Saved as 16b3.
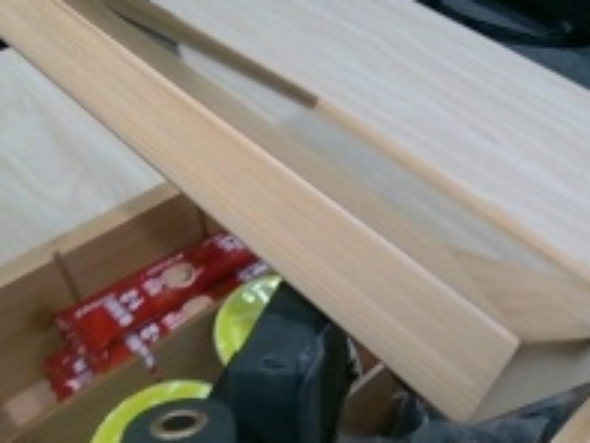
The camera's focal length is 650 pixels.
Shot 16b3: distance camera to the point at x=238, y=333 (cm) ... 27.0
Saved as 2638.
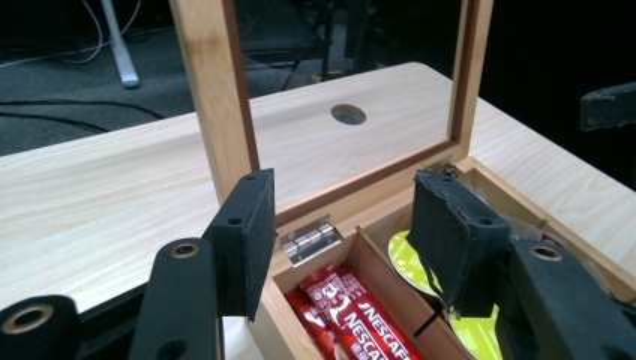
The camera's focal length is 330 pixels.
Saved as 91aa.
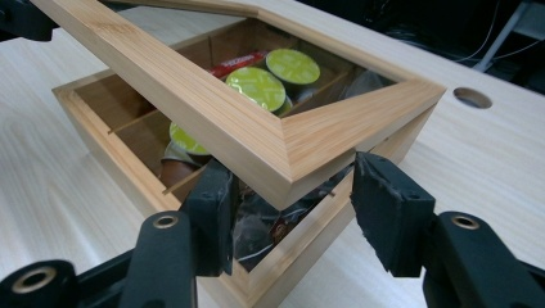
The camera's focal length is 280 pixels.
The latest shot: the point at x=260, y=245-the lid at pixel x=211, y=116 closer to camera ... lid at pixel x=211, y=116
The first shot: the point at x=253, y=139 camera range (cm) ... 9.1
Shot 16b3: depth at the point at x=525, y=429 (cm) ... 24.2
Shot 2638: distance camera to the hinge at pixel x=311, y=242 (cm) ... 20.7
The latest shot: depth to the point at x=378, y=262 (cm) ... 21.7
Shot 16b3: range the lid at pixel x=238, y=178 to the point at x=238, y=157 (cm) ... 0.3
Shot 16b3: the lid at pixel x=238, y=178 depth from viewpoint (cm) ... 8.9
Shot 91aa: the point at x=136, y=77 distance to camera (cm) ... 11.2
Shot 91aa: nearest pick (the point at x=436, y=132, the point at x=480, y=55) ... point at x=436, y=132
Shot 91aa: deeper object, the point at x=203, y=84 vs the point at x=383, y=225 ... point at x=203, y=84
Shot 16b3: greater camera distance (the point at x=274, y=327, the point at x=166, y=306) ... point at x=166, y=306
